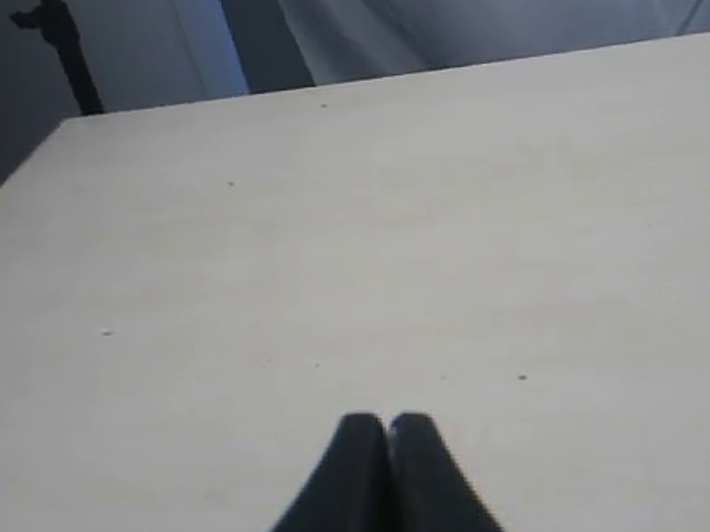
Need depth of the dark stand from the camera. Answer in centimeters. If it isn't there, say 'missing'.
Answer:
approx. 80.9 centimeters
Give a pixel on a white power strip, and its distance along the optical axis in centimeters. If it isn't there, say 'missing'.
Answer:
missing
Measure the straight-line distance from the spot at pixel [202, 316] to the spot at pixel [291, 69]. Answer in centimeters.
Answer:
approx. 61.5 centimeters
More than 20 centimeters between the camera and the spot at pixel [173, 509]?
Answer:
yes
